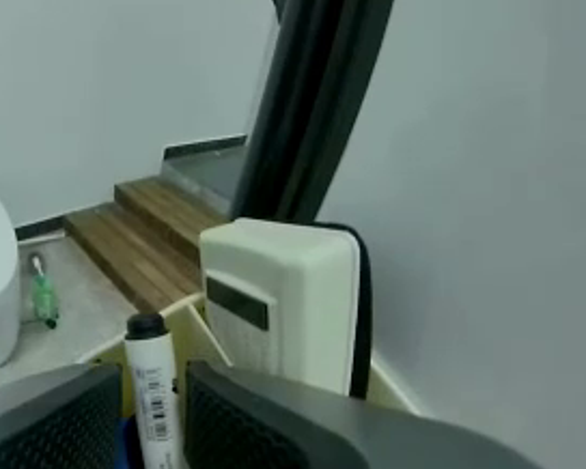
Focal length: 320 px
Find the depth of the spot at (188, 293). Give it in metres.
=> 1.347 metres
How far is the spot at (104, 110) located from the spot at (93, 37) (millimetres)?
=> 366 millimetres
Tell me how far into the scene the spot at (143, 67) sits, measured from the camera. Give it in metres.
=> 1.391 metres
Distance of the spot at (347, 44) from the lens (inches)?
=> 4.8 inches
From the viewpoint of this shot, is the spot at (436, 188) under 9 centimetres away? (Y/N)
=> N
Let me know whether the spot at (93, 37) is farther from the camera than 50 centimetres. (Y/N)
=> Y
